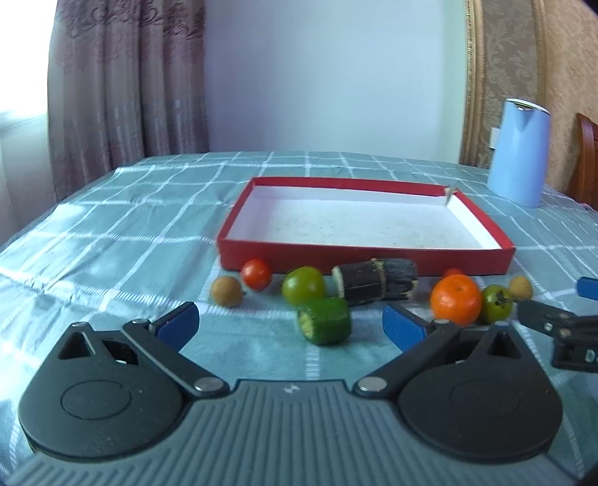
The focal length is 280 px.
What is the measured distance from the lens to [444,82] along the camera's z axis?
36.73 inches

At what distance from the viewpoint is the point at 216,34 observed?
1092 mm

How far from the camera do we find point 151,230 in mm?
330

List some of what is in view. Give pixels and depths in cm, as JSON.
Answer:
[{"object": "red tray", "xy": [366, 258], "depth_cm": 23.9}]

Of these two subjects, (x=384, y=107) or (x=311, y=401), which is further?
(x=384, y=107)

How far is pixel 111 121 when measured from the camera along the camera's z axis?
768mm

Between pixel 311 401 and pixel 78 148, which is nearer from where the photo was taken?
pixel 311 401

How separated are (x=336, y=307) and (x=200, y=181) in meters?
0.413

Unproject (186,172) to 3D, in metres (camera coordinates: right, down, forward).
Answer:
(-0.224, -0.138, 0.553)

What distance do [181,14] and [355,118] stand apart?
3.207ft

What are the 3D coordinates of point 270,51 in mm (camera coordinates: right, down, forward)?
(-100, -864, 1090)

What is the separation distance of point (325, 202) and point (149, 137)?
36.43 inches

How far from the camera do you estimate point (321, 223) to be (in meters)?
0.348

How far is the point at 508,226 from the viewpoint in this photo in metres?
0.360

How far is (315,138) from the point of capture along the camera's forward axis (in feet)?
4.057

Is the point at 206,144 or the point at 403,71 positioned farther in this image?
the point at 206,144

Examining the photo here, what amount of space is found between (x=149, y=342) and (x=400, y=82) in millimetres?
1272

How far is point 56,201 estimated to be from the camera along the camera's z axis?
63.2 cm
